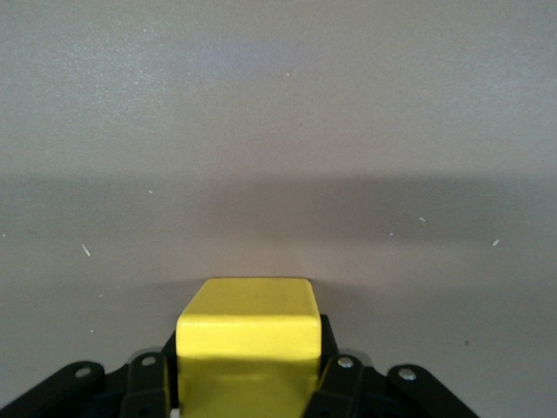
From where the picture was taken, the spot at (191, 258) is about 16 cm away.
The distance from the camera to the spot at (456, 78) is 14 cm.
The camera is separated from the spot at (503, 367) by 17 cm.
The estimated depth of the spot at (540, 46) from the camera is 13 cm.
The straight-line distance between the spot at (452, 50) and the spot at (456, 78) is 1 cm.
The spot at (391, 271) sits 16 cm from the camera.
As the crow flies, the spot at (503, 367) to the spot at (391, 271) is 8 cm.
